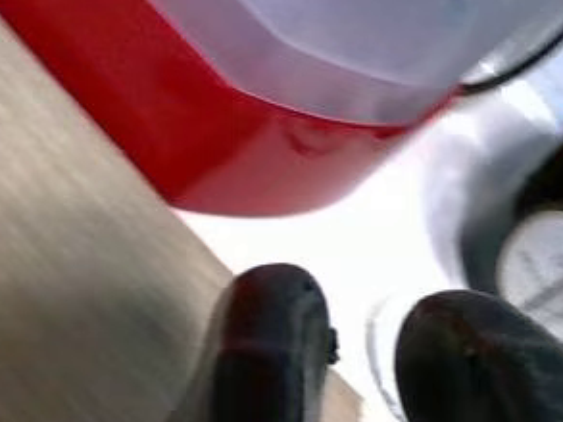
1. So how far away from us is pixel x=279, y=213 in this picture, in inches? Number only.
10.7
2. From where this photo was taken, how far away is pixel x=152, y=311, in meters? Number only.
0.210
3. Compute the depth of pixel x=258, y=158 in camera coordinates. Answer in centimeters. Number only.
23.1
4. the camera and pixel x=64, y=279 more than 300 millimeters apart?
no
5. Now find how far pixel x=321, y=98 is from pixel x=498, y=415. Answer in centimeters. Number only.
15.6
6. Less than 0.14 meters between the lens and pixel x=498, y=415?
yes
